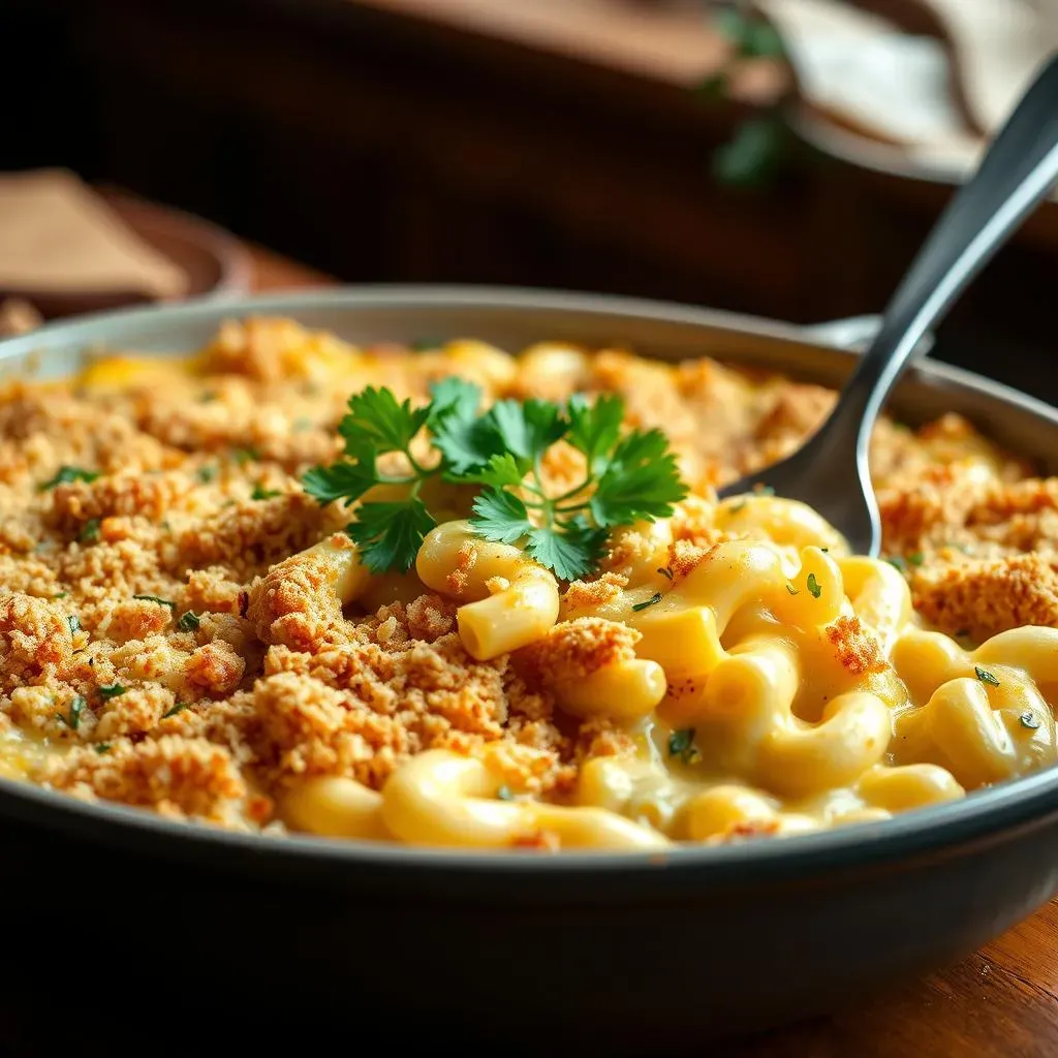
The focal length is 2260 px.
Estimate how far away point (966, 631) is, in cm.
50.2
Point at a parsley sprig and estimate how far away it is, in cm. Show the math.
Pixel: (498, 473)
Endpoints: (311, 470), (686, 486)
Apparent span = √((686 − 311)² + (486 − 470)²) = 375 px
Actual span ≈ 8.4 cm
Depth = focal length × actual span / apparent span = 2260 × 8.4 / 375 = 50.6 cm
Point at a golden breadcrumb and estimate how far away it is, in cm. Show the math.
Pixel: (856, 647)
Endpoints: (834, 622), (877, 671)
Apparent span = √((877 − 834)² + (671 − 622)²) = 65 px
Actual span ≈ 1.3 cm
Depth = focal length × actual span / apparent span = 2260 × 1.3 / 65 = 45.2 cm
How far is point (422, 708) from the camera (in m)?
0.440
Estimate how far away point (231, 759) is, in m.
0.427
